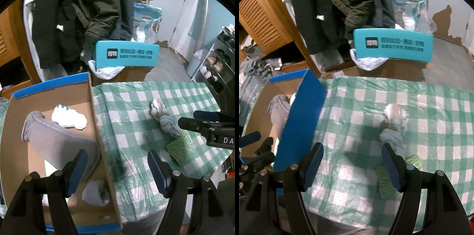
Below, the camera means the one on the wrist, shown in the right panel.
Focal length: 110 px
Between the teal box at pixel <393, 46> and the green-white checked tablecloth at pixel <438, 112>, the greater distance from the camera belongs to the teal box.
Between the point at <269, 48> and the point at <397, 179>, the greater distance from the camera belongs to the point at <269, 48>.
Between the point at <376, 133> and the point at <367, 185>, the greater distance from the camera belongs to the point at <376, 133>.
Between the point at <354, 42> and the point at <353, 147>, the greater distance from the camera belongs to the point at <354, 42>.
